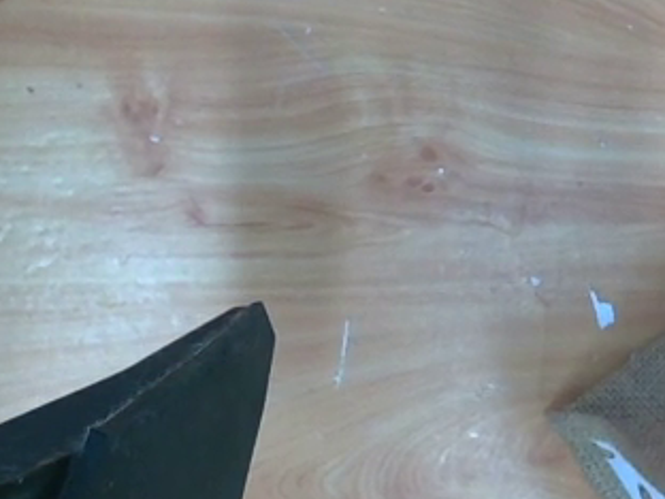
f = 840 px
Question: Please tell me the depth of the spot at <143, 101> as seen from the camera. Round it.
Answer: 27 cm or so.

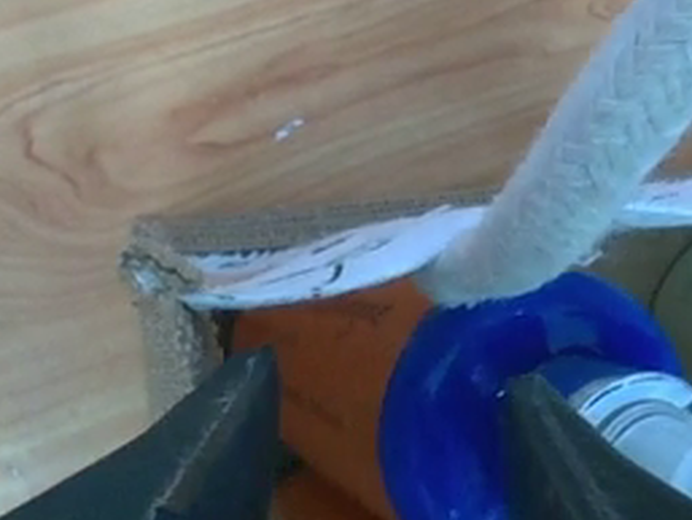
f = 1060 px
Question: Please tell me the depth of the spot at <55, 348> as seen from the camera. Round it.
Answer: 29 cm or so.

